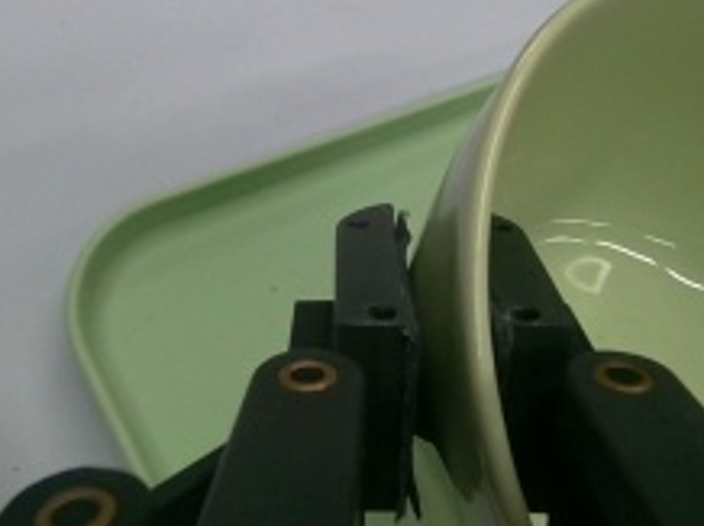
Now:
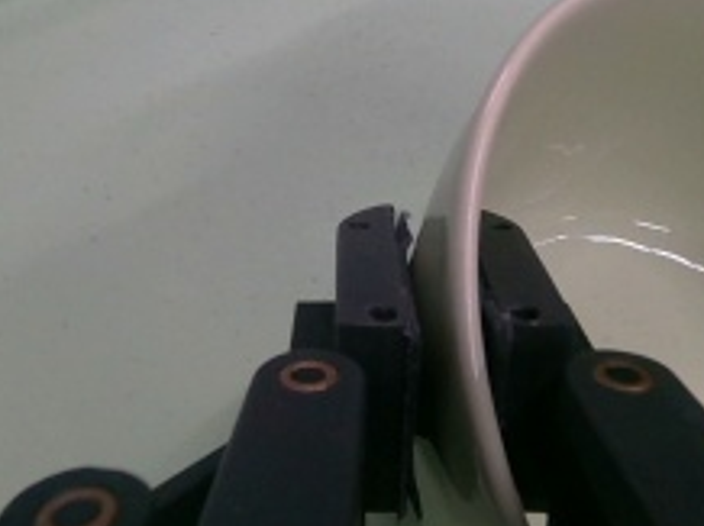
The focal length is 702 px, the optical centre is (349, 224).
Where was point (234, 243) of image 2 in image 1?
hidden
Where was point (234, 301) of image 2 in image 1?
hidden
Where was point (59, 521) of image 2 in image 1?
on the gripper
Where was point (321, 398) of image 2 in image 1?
on the gripper
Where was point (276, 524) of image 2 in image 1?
on the gripper
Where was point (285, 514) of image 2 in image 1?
on the gripper
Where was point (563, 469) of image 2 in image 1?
on the gripper
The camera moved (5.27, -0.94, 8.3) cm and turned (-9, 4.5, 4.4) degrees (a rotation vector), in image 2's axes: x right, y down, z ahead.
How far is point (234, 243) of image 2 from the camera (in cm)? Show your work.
In image 1: hidden, so can't triangulate
Depth by eye ~ 13.5 cm
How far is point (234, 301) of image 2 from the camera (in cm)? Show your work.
In image 1: hidden, so can't triangulate
Depth by eye ~ 13.0 cm
